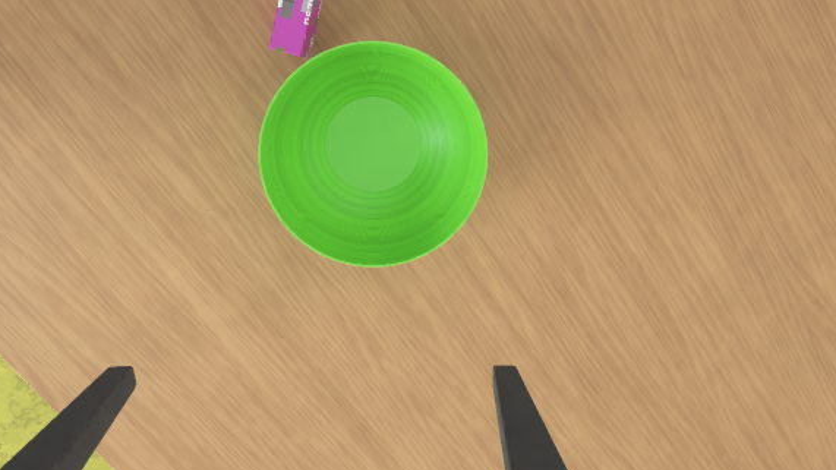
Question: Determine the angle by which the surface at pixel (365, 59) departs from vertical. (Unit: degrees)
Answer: 32

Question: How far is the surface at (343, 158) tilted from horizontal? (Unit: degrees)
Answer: 0

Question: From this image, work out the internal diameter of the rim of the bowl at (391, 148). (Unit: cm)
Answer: 16.3

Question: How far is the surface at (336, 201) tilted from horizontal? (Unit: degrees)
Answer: 40

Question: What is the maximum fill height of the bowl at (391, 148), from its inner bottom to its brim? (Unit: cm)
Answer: 7.3

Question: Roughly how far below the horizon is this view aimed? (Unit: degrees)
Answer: 73

